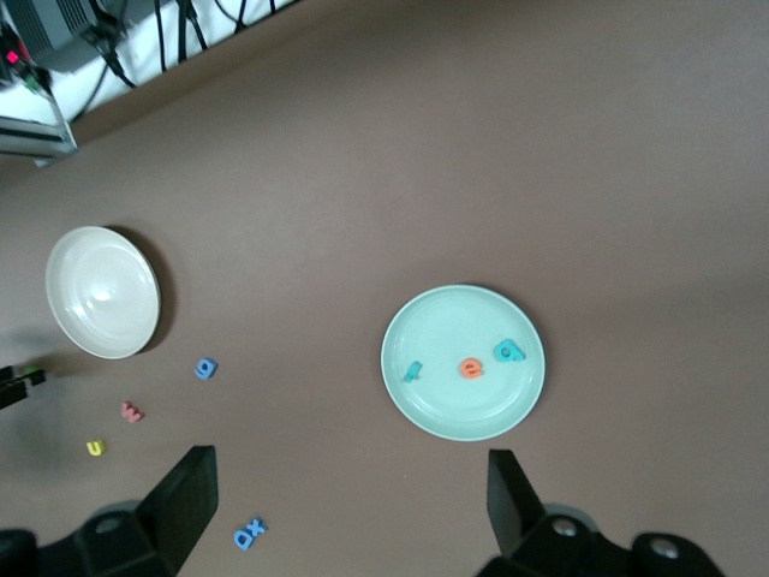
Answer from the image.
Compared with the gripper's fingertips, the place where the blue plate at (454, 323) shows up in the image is higher.
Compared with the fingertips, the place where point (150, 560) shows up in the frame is lower.
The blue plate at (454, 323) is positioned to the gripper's right.
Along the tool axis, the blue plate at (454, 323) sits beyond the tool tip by 41.5 centimetres.
